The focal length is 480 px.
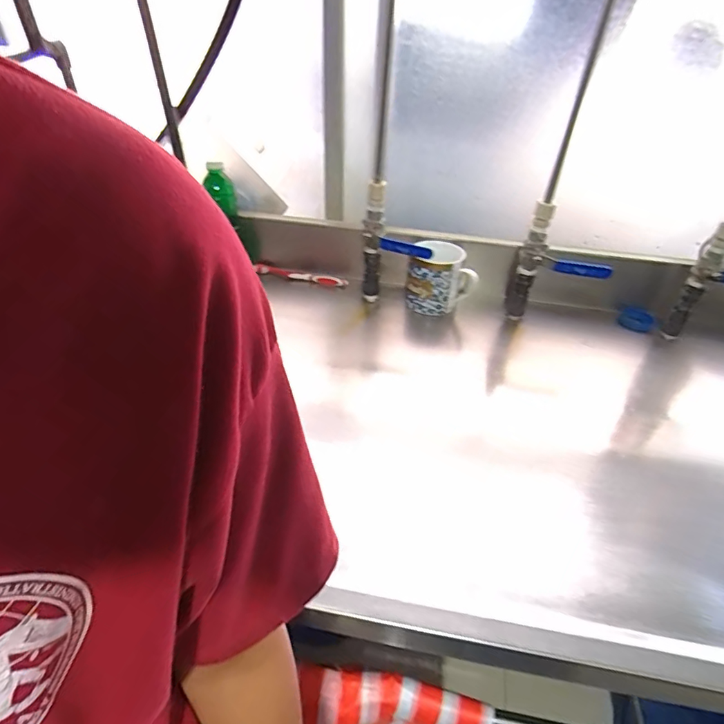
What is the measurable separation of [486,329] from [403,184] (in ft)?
1.165

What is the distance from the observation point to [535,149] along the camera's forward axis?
0.756 metres

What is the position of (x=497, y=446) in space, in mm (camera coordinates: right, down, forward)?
(180, 112, 636)

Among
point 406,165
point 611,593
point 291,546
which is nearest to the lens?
point 291,546

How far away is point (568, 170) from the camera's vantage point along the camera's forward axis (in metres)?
1.228

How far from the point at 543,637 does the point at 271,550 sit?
0.295 m

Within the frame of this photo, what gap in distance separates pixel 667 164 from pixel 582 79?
0.469 meters

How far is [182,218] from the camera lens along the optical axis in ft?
0.511

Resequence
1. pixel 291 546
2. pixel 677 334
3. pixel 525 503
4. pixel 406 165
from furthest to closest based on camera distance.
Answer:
pixel 406 165, pixel 677 334, pixel 525 503, pixel 291 546

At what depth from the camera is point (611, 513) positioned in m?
0.531

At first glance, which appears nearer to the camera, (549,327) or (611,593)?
(611,593)

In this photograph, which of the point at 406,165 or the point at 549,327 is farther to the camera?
the point at 406,165

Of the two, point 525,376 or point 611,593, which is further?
point 525,376

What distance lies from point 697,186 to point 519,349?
25.27 inches

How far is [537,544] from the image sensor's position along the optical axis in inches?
21.11

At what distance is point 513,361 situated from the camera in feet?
2.377

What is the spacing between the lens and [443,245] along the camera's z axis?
79.9cm

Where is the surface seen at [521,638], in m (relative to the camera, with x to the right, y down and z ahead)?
(0.140, 0.242, 0.420)

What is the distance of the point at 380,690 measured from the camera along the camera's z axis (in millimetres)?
637

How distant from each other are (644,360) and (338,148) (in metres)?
0.626

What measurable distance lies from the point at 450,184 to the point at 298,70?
0.331 meters

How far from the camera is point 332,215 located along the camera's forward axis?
0.926 meters

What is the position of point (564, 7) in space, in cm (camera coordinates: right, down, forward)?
(28.8, -50.3, 68.0)
